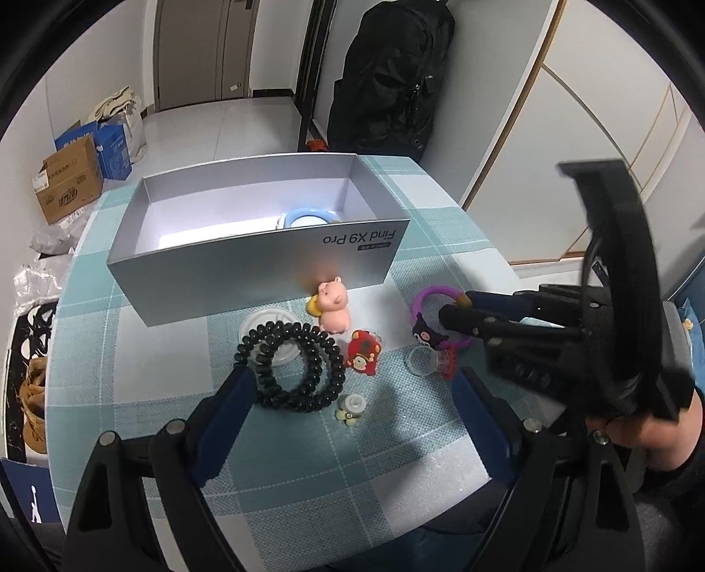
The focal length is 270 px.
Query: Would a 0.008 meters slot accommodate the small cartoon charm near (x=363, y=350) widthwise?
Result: no
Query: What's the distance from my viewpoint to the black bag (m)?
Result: 0.394 meters
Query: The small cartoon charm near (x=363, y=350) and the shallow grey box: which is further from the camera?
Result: the small cartoon charm
